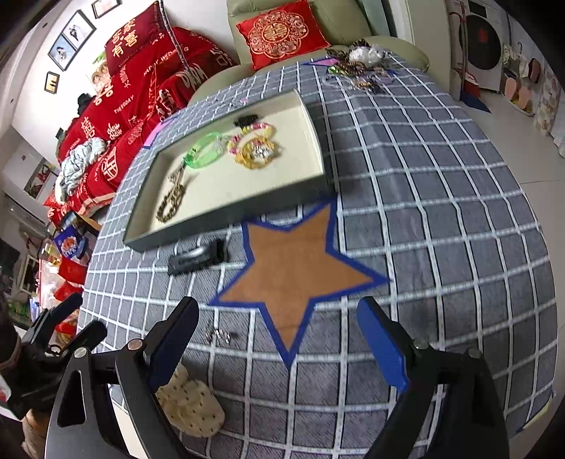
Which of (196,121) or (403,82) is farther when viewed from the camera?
(196,121)

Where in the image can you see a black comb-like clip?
(198,258)

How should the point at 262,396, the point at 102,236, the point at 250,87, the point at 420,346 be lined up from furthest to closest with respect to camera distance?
the point at 250,87, the point at 102,236, the point at 262,396, the point at 420,346

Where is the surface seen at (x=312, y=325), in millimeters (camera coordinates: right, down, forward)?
(29, 67, 162)

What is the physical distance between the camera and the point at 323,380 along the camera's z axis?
138 millimetres

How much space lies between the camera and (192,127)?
1.400 ft

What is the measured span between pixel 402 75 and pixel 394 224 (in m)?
0.349

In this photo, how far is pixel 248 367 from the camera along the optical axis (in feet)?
0.535

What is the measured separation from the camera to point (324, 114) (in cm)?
27.4

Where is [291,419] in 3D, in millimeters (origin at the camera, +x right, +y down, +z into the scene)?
(12, 143, 131)

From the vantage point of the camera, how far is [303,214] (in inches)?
8.34

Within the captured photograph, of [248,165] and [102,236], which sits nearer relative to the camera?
[248,165]

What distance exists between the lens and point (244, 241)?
22.1cm

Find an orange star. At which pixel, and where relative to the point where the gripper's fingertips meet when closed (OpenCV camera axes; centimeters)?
(293, 268), offset (1.4, -1.2, 6.0)

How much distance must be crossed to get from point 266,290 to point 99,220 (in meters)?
2.376

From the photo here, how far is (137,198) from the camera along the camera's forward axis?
0.304 meters

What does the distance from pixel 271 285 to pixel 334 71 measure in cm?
41.2

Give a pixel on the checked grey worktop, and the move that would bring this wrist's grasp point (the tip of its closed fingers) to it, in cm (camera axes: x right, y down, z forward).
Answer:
(441, 219), offset (14.8, -5.6, 2.5)

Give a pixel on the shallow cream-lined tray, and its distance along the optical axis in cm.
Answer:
(314, 134), 21.7 cm

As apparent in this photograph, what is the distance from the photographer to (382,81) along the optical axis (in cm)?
27.6

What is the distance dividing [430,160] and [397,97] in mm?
153

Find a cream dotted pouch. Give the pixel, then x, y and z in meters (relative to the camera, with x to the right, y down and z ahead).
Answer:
(191,403), at (-0.076, 0.144, 0.142)
